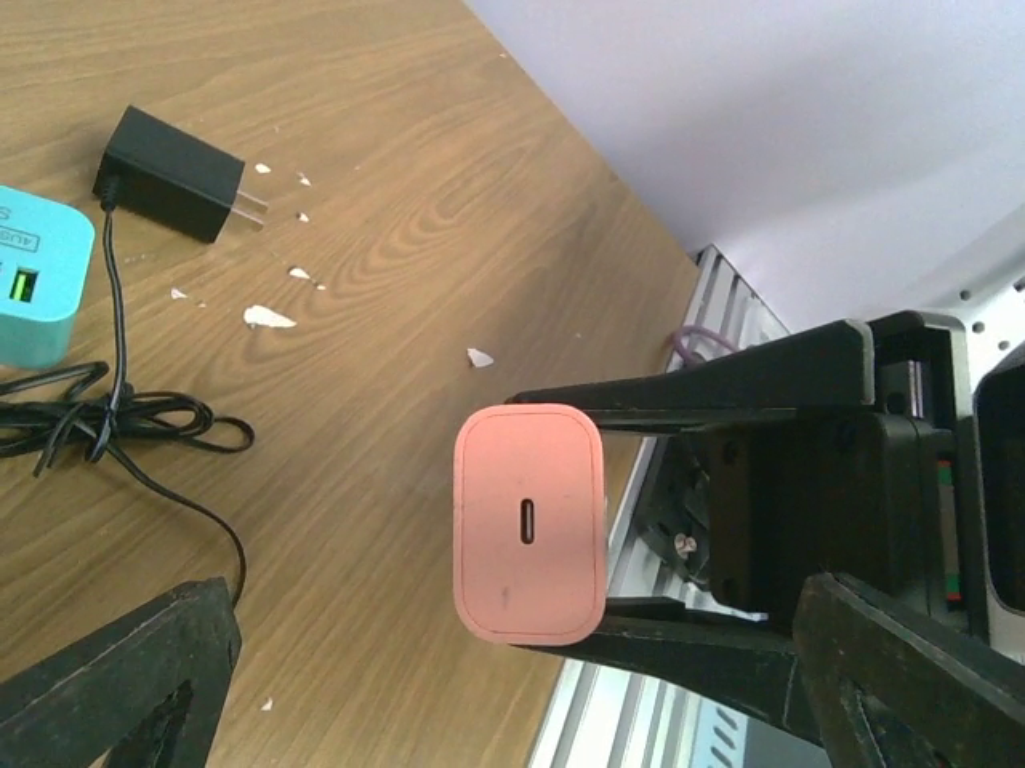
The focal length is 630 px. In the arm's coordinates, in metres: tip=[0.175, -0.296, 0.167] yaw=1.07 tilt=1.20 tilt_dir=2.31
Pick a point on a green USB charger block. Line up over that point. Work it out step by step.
Green USB charger block: at (48, 236)
Spot straight below the gripper: (197, 737)
Offset right in the image: about -0.095 m
Offset up in the image: about 0.134 m
Image right, in the arm's axes = (cos(yaw), sin(yaw)) = (cos(1.07), sin(1.07)) = (0.480, 0.877)
Image up, in the arm's axes = (-sin(yaw), cos(yaw)) = (-0.877, 0.480)
Move = offset right * image right + offset up * image up = -0.095 * (0.480, 0.877) + 0.134 * (-0.877, 0.480) = (-0.163, -0.019) m
Goal = tip + move = (0.175, -0.296) + (-0.163, -0.019) = (0.012, -0.315) m
Length of the move = sqrt((-0.163)^2 + (-0.019)^2) = 0.164 m
Already lined up (within 0.02 m)? 0.164 >= 0.02, so no
